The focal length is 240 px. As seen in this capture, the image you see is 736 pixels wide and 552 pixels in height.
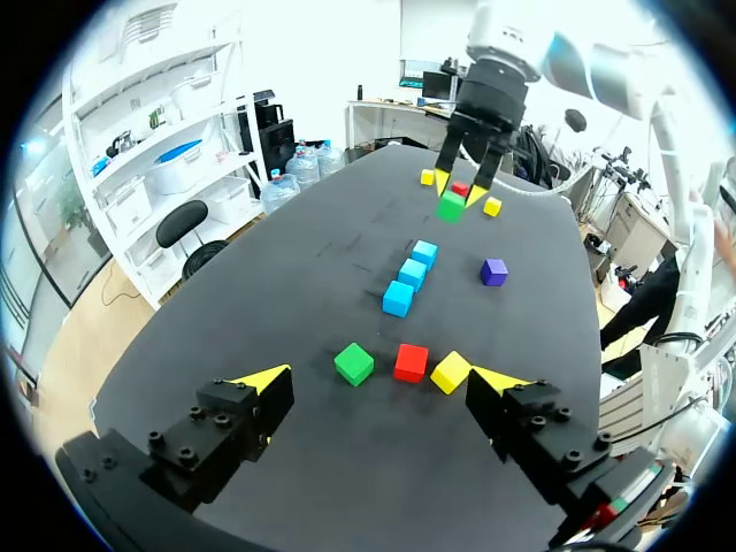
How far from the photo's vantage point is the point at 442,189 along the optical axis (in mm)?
281

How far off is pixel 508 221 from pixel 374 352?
42.2cm

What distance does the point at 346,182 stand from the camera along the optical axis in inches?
22.30

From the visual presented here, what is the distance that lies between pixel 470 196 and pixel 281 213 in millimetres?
377

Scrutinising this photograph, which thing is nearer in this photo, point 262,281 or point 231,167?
point 262,281

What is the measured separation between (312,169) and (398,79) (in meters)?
2.344

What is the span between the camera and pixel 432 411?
8.86 inches

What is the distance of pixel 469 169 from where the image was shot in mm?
673

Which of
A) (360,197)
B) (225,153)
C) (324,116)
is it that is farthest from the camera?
(324,116)

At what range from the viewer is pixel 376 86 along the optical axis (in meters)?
2.497

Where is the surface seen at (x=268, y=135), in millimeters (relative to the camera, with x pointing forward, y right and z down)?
(1379, -795, -1052)

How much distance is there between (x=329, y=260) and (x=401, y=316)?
5.89 inches

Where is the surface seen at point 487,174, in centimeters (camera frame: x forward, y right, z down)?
(25.0, 13.0, -12.9)

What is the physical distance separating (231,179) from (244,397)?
1.933 m

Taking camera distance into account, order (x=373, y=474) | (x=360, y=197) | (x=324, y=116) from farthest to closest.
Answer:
(x=324, y=116), (x=360, y=197), (x=373, y=474)

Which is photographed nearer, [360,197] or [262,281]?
[262,281]

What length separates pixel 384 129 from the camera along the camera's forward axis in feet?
9.756

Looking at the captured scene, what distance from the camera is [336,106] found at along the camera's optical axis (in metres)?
2.242

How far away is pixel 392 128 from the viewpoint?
292.1cm

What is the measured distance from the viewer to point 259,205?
61.99 inches

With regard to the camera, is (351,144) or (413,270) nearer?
(413,270)

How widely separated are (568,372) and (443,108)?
9.058 ft

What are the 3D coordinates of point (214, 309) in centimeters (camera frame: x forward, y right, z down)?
(30.0, -24.5, 4.3)
